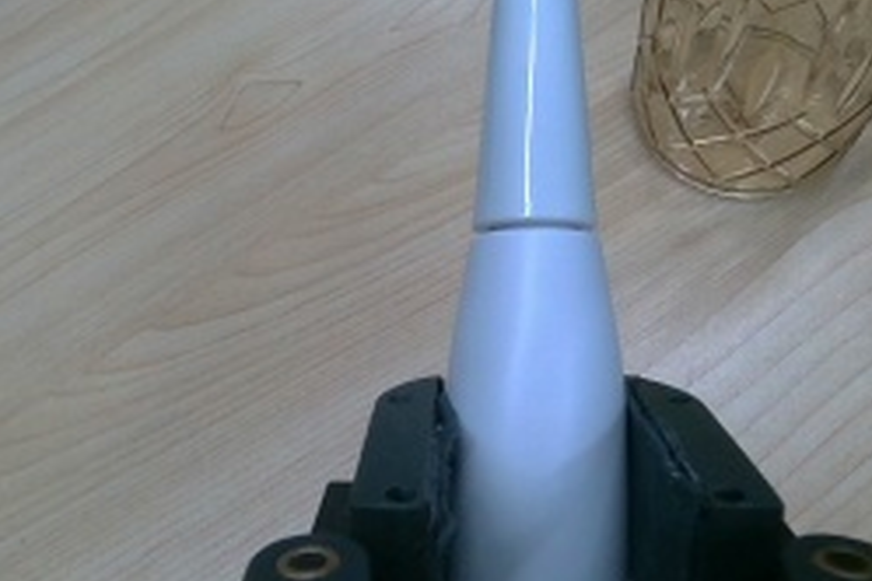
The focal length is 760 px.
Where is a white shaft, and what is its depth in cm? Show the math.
Pixel: (530, 152)
Edge pixels: (453, 399), (621, 399)
Size in the image = 621 - 453 = 168 px
Real size ≈ 2.1 cm
Depth = focal length · real size / size in the image = 760 · 2.1 / 168 = 9.5 cm
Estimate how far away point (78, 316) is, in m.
0.24
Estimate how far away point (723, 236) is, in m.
0.23
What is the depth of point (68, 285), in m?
0.24
